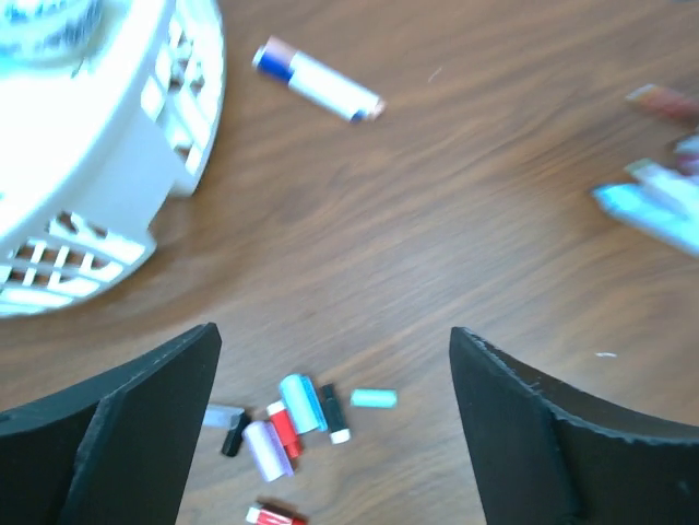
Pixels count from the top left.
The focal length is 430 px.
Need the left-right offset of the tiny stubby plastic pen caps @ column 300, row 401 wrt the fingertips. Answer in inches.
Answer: Left: 1.2 inches
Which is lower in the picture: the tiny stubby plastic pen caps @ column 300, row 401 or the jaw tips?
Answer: The tiny stubby plastic pen caps @ column 300, row 401
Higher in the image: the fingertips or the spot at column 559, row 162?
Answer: The spot at column 559, row 162
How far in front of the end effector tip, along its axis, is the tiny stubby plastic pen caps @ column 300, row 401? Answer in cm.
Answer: 4.7 centimetres
